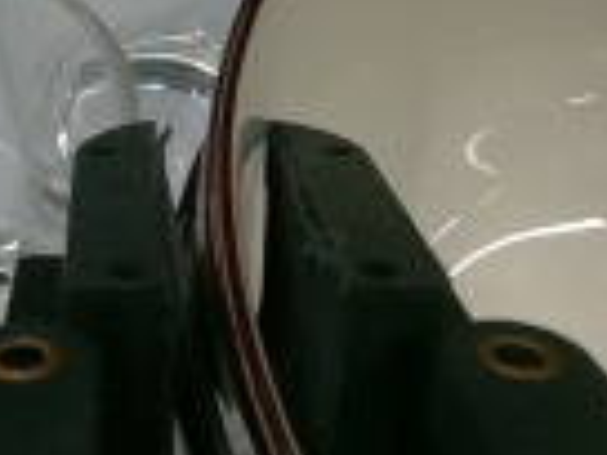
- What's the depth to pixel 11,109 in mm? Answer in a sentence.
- From the viewpoint of this photo, pixel 11,109 is 186 millimetres away.
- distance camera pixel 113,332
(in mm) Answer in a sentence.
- The distance between the lens and pixel 113,332 is 70 millimetres.
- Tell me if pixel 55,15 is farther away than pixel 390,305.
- Yep
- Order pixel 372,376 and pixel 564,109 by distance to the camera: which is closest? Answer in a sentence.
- Between pixel 372,376 and pixel 564,109, the one that comes first in depth is pixel 372,376.
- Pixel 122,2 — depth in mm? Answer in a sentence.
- The camera sees pixel 122,2 at a depth of 153 millimetres.
